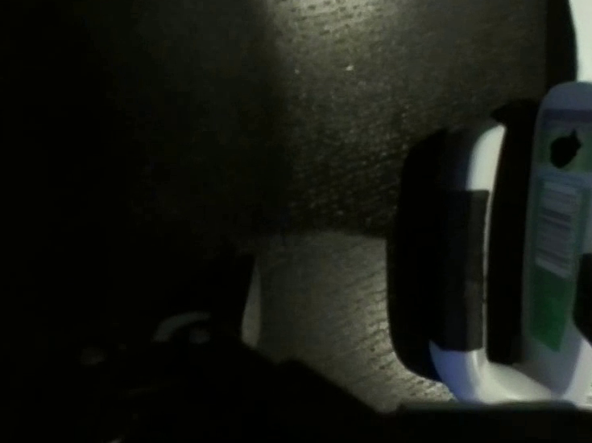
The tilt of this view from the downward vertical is 23 degrees.
